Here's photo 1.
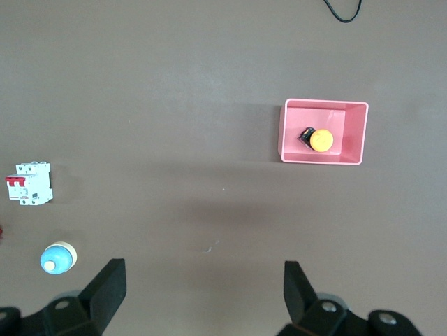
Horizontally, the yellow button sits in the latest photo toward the right.
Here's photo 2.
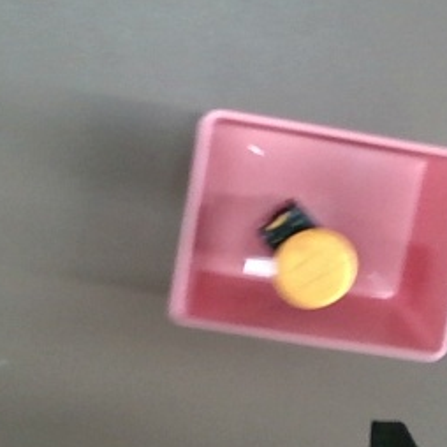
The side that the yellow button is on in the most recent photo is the right.
